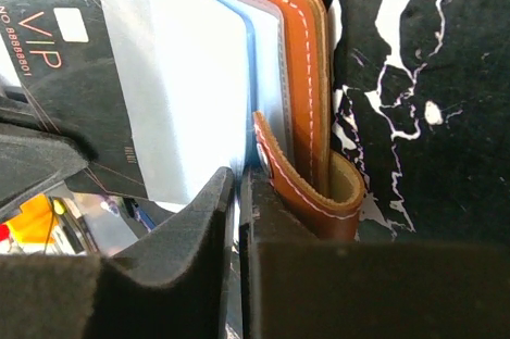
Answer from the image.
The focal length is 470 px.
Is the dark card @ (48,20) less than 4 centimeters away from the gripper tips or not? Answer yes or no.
no

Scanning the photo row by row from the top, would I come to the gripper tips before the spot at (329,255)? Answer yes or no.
yes

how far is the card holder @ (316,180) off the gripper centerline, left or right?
2.1 centimeters right

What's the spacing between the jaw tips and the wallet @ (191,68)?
3.8 centimeters

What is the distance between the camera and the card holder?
11.5 centimeters

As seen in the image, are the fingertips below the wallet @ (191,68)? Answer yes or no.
yes

